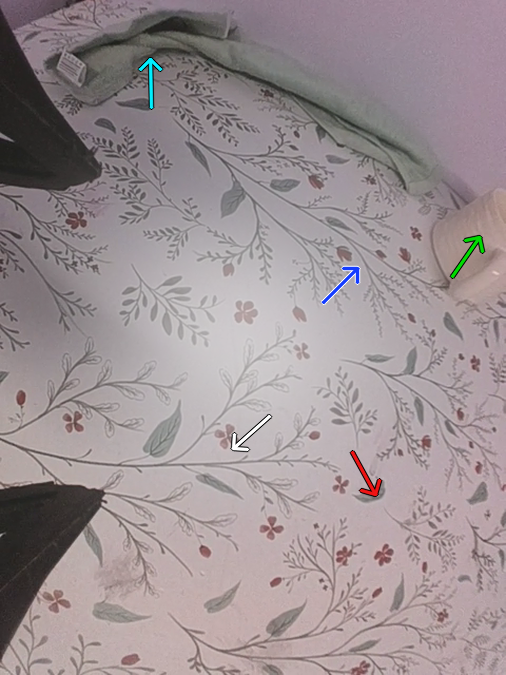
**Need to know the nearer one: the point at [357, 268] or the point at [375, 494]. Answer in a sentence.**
It's the point at [375, 494].

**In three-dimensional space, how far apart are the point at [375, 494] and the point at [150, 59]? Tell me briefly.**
Roughly 0.437 m.

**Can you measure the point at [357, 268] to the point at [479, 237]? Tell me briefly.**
~0.124 m

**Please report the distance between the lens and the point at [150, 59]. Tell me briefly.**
Estimated at 0.281 m.

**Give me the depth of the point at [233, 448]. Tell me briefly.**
Roughly 0.200 m from the viewpoint.

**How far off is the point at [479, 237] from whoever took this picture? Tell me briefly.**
Depth: 0.276 m.

